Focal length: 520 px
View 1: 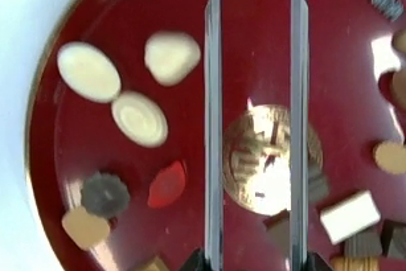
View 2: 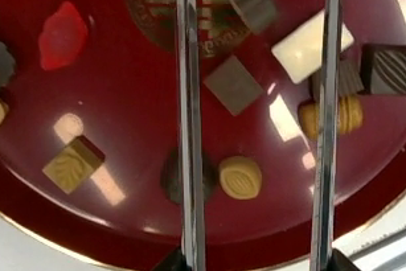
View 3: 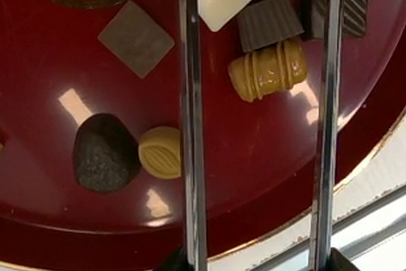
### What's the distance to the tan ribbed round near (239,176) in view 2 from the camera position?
275 mm.

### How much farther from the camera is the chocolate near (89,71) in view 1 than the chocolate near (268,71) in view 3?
97 mm.

